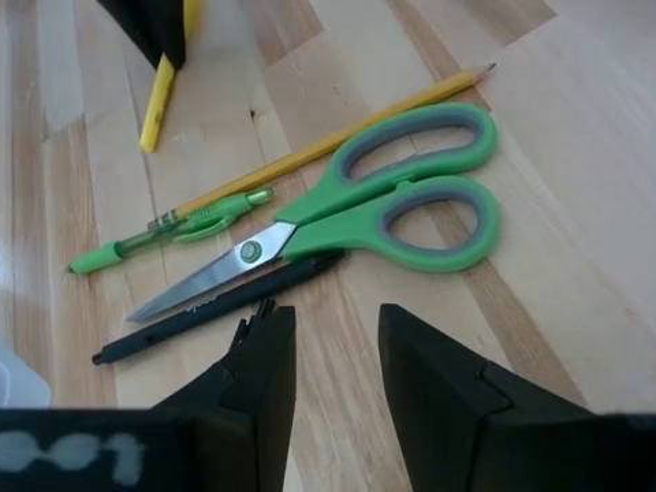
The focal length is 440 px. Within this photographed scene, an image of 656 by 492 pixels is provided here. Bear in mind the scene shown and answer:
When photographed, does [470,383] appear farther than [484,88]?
No

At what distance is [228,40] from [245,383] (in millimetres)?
262

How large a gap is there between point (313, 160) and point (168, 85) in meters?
0.128

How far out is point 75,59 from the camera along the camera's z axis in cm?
34.4

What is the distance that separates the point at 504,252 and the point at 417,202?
3.9 cm

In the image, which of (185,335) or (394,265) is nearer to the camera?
(394,265)

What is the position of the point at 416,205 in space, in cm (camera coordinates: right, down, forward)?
(3.6, -1.7, 18.7)

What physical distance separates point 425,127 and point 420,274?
66 millimetres

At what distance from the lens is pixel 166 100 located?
0.910ft

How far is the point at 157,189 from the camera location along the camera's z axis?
10.05 inches

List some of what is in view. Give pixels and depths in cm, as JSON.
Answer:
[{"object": "black pen", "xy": [216, 308], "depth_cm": 20.3}, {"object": "green pen", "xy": [168, 235], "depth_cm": 23.4}, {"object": "pencil", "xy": [325, 144], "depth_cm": 21.4}]

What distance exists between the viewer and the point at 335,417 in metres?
0.174

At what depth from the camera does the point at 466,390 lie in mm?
66

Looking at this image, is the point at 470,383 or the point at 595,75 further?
the point at 595,75

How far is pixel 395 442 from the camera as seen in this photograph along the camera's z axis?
0.534 feet

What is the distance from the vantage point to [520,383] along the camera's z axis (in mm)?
68

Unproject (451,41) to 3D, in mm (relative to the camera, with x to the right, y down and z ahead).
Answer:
(58, -96, 211)

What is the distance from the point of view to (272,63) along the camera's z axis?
0.253 m
